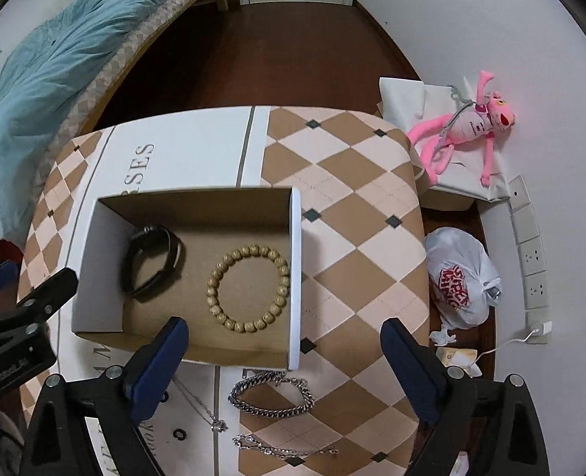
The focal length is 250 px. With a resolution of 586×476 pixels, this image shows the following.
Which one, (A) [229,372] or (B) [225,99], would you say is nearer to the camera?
(A) [229,372]

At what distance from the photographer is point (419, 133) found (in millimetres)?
578

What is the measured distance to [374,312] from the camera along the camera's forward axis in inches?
8.33

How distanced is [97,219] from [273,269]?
0.17 meters

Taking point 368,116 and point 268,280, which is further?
point 368,116

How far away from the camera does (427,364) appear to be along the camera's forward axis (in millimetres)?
70

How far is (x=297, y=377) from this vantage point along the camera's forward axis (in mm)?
193

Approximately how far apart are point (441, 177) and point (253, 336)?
604 millimetres

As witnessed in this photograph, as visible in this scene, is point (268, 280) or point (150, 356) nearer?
point (150, 356)

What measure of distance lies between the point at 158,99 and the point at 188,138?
96.4cm

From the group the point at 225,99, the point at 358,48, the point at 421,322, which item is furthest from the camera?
the point at 358,48

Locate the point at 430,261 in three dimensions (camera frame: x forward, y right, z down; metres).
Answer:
(0.598, 0.374, 0.060)

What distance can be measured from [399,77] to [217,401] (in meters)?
1.42

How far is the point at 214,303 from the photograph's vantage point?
0.20 metres

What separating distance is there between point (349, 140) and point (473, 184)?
53.0 cm

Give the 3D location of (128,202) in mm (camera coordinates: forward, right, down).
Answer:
(181, -143, -33)

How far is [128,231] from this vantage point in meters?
0.22

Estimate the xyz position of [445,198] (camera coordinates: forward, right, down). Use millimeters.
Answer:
(602, 432, -118)

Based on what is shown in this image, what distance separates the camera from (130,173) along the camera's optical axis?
0.26 m

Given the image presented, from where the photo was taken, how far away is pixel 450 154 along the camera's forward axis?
0.59 meters

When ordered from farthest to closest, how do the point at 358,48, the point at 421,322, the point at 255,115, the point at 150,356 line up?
1. the point at 358,48
2. the point at 255,115
3. the point at 421,322
4. the point at 150,356

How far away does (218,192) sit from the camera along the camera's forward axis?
0.17 m

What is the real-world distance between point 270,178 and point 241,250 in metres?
0.08
